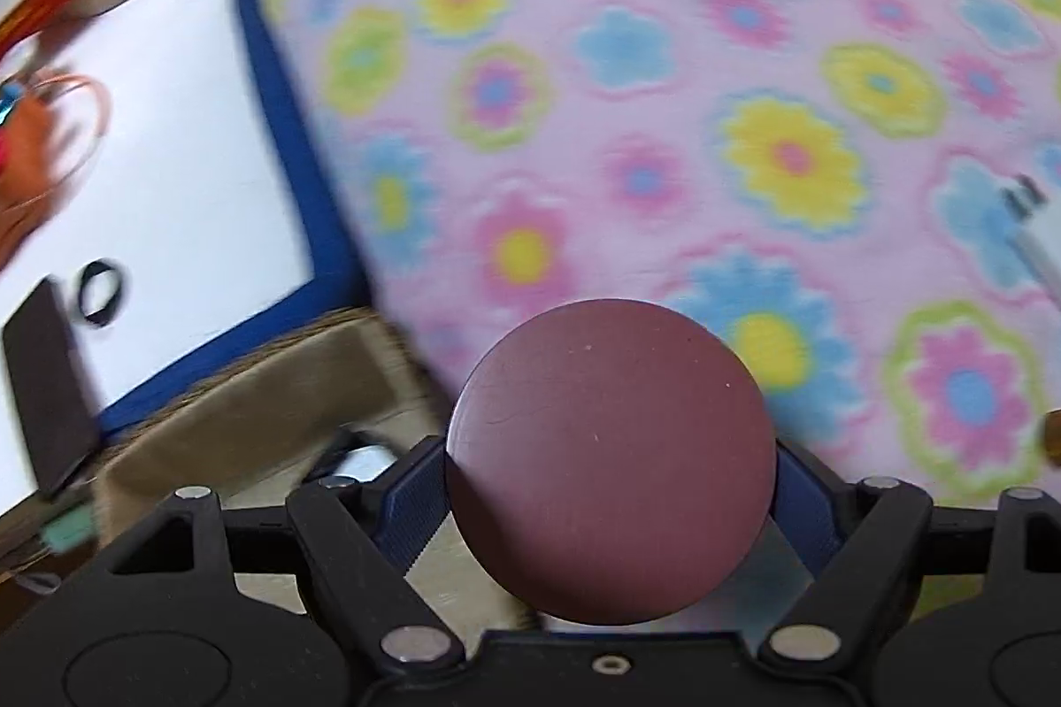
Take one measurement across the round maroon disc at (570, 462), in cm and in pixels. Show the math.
Physical size ≈ 6.6 cm
Endpoints: (449, 462), (776, 462)
Apparent size = 776 - 449 = 327 px
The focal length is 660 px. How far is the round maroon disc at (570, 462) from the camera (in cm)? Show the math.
Depth = focal length * physical size / apparent size = 660 * 6.6 / 327 = 13.3 cm
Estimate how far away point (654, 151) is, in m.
0.257
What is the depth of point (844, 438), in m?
0.217
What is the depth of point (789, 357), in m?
0.227
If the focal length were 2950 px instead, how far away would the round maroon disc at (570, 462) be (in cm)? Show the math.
Depth = focal length * physical size / apparent size = 2950 * 6.6 / 327 = 59.5 cm
